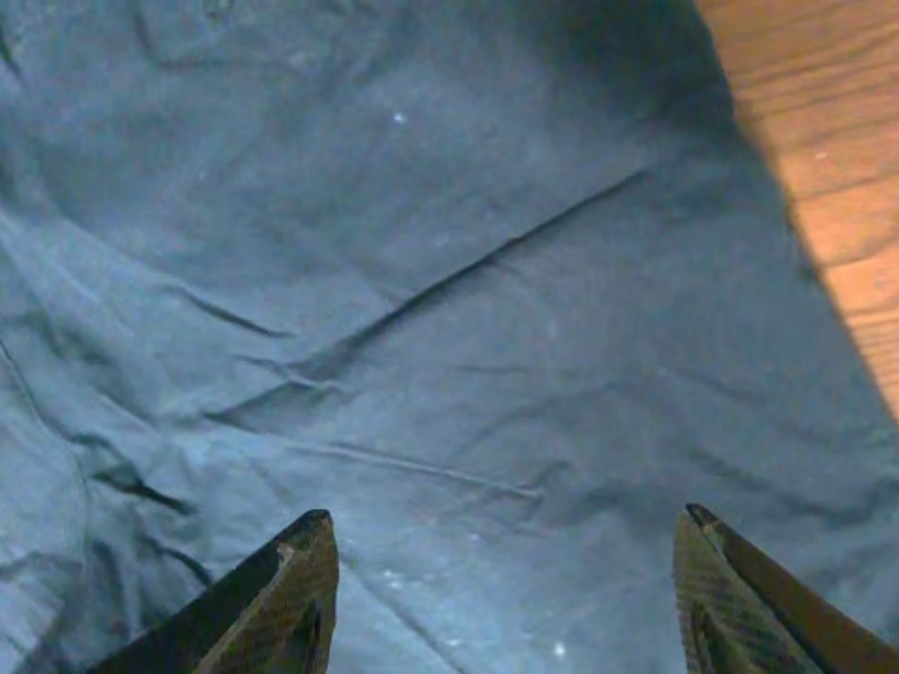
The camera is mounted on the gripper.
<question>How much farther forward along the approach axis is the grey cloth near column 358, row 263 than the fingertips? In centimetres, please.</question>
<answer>about 14.0 centimetres</answer>
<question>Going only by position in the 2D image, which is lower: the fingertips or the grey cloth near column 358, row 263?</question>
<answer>the fingertips</answer>
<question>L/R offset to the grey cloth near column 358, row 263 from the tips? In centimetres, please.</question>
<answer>5.2 centimetres to the left</answer>
